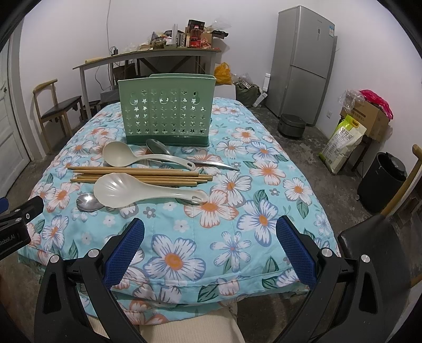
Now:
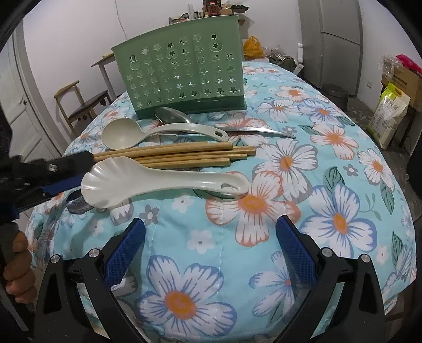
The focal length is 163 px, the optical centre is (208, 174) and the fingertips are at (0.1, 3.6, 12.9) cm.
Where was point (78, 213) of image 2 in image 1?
[89, 212]
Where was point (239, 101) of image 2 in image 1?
[204, 140]
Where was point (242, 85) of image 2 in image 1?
[208, 128]
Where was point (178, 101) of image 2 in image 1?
[161, 135]
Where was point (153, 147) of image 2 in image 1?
[145, 169]
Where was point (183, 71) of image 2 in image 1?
[169, 114]
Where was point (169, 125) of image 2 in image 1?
[156, 155]
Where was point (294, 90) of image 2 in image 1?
[246, 132]
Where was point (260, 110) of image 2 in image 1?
[218, 149]
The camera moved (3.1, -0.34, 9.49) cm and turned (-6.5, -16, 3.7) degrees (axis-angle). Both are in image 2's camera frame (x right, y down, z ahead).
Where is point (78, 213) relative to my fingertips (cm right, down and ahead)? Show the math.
Match in image 1: (89, 212)
Lens distortion: too large to triangulate
Depth: about 13.3 cm
Right of the camera: about -14.4 cm
Down from the camera: about 4.4 cm
Offset = (right, down, depth) - fingertips = (-14.4, 4.4, 13.3) - (0.1, 3.6, 12.9) = (-14.5, 0.8, 0.4) cm
Between the fingers? no
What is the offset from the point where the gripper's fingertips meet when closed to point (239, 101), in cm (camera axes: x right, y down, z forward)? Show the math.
Match in image 1: (204, 140)
Lens distortion: too large to triangulate
Depth: about 21.6 cm
Right of the camera: about 4.4 cm
Down from the camera: about -10.5 cm
Offset = (right, down, depth) - fingertips = (4.4, -10.5, 21.6) - (0.1, 3.6, 12.9) = (4.3, -14.1, 8.7) cm
Between the fingers? no
